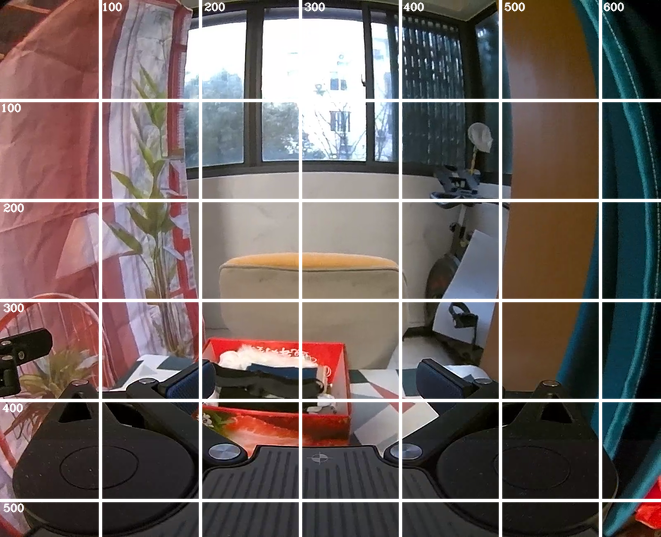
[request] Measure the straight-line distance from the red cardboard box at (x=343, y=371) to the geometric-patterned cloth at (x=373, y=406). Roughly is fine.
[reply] About 5 inches
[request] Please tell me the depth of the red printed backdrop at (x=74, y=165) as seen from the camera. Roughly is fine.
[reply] About 19 inches
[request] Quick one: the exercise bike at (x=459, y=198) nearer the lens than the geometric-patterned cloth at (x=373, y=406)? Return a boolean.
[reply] False
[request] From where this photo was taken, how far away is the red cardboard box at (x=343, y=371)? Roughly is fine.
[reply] About 23 inches
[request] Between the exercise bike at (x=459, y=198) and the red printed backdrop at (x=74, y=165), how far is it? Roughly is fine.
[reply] About 52 inches
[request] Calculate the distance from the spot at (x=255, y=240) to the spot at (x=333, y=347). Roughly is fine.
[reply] About 52 inches
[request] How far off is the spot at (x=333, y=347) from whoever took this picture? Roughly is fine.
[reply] About 26 inches
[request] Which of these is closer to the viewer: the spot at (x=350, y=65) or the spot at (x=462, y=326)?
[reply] The spot at (x=462, y=326)
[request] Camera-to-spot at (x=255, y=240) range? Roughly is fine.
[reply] About 72 inches
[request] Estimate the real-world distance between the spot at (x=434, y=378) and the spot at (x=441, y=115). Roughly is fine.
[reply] About 86 inches
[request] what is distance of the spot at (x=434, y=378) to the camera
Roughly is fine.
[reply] About 4 inches
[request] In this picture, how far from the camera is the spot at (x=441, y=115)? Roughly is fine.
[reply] About 68 inches
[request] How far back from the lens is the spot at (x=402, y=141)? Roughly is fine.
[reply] About 71 inches
